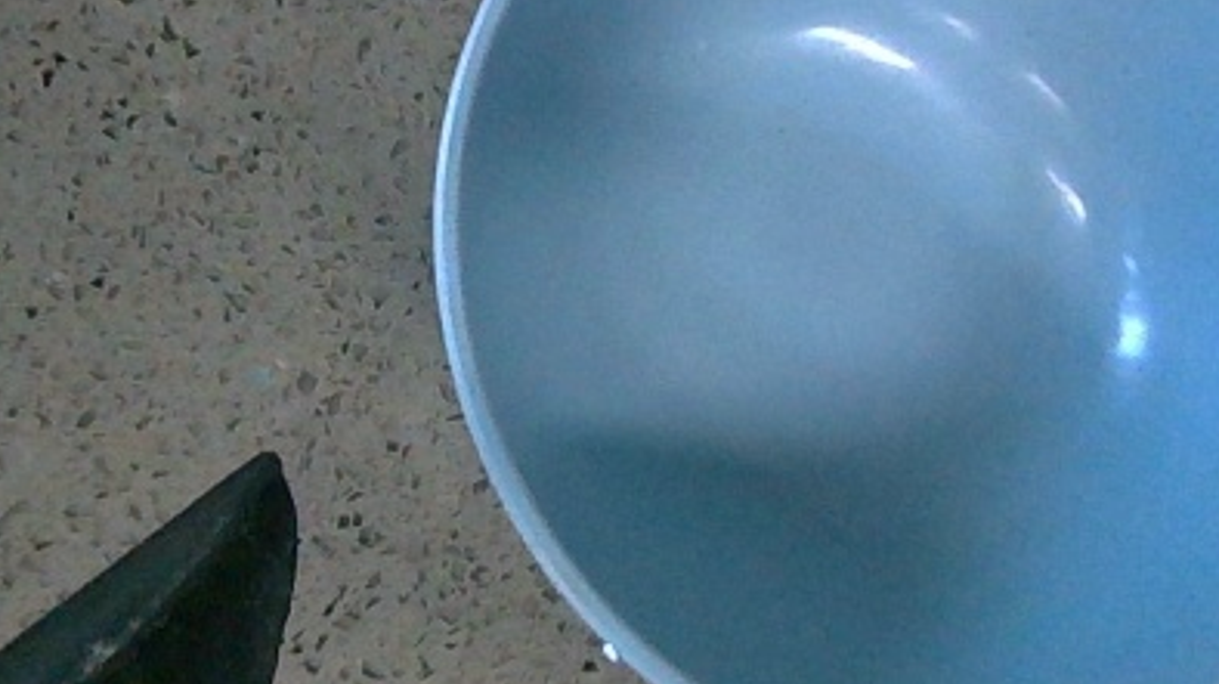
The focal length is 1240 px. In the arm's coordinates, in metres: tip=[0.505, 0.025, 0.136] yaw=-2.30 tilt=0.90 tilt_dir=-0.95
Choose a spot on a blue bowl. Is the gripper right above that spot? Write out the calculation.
Blue bowl: pixel (920, 261)
Going straight down, the gripper lands at: (553, 584)
Error right in the image ≈ 0.058 m
Error up in the image ≈ 0.055 m
Image right, in the arm's axes = (cos(yaw), sin(yaw)) = (cos(-2.30), sin(-2.30)) = (-0.666, -0.746)
Image up, in the arm's axes = (-sin(yaw), cos(yaw)) = (0.746, -0.666)
Move = error right × image right + error up × image up = 0.058 × (-0.666, -0.746) + 0.055 × (0.746, -0.666) = (0.002, -0.080) m
New position = tip + move = (0.505, 0.025) + (0.002, -0.080) = (0.507, -0.055) m
Distance to move = √(0.002² + (-0.080)²) = 0.080 m
Lined up (within 0.02 m)? 0.080 ≥ 0.02, so no
